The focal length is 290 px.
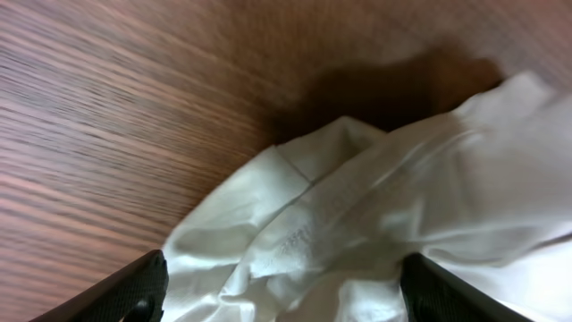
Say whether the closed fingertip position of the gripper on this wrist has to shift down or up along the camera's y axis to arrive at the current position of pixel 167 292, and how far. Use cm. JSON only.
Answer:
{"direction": "down", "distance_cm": 1.9}

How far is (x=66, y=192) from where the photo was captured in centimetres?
9.9

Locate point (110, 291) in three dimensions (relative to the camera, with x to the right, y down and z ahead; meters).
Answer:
(-0.041, 0.030, 0.066)

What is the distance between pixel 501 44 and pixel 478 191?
0.187ft

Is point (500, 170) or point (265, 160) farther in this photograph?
point (265, 160)

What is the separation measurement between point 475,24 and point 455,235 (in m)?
0.068

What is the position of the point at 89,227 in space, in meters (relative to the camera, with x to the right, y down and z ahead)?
(-0.074, 0.025, 0.109)

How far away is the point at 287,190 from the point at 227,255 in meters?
0.035

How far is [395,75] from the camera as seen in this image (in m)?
0.098

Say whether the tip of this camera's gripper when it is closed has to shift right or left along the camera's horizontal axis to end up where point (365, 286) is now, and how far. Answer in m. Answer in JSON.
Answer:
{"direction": "right", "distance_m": 0.025}

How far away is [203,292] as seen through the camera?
4.49 inches

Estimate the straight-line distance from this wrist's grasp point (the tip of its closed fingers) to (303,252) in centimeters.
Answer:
0.8

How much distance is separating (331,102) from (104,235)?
0.327ft

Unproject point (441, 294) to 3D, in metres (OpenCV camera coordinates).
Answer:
(0.039, 0.033, 0.072)

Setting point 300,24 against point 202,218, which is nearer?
point 300,24

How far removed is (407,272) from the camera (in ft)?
0.299

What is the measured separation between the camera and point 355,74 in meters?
0.095

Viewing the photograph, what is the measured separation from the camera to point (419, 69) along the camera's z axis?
0.098 meters

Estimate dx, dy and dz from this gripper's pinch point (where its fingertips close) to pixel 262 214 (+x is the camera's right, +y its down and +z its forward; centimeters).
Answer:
(-0.8, -1.5, 0.9)

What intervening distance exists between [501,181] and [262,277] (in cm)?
8.3

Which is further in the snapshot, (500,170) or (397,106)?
(397,106)

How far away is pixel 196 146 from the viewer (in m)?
0.099

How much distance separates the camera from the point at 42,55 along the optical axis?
0.253 ft

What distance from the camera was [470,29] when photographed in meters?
0.094
